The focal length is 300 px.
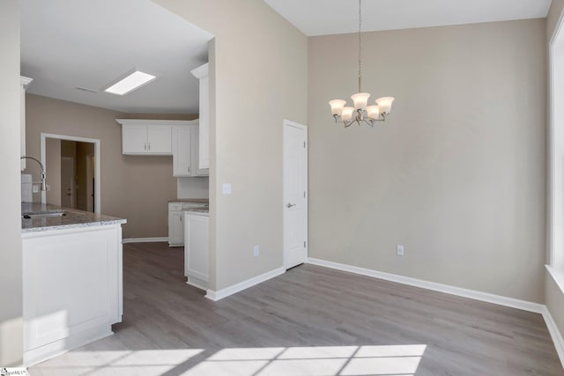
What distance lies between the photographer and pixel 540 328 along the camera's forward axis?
2.58 metres

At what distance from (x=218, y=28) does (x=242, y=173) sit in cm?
151

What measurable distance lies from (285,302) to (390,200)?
5.89ft

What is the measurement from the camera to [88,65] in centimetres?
373

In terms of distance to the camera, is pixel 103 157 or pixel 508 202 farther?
pixel 103 157

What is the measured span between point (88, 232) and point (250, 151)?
182cm

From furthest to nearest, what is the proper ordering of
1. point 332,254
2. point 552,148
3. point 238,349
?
1. point 332,254
2. point 552,148
3. point 238,349

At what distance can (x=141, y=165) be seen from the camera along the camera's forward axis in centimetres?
613

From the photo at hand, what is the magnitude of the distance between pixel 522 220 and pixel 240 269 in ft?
9.73

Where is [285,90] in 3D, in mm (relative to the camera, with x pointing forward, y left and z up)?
(3984, -41, 1302)

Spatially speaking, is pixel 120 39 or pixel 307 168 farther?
pixel 307 168

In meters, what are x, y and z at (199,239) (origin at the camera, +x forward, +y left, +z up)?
(3.44, 0.95, -0.59)

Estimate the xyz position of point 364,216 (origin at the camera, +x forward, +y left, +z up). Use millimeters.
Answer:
(3936, -1083, -371)

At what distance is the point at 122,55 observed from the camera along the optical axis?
137 inches

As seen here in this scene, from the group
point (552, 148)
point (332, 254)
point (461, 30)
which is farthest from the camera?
point (332, 254)

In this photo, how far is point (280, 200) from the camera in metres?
3.96

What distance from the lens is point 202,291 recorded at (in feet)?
10.9

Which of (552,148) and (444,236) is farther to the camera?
(444,236)

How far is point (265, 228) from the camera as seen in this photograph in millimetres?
3738

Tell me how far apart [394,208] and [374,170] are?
1.77 ft

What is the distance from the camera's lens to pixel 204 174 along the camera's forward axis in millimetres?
5750

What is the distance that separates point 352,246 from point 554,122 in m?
2.43

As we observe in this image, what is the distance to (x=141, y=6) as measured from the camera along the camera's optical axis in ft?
8.25
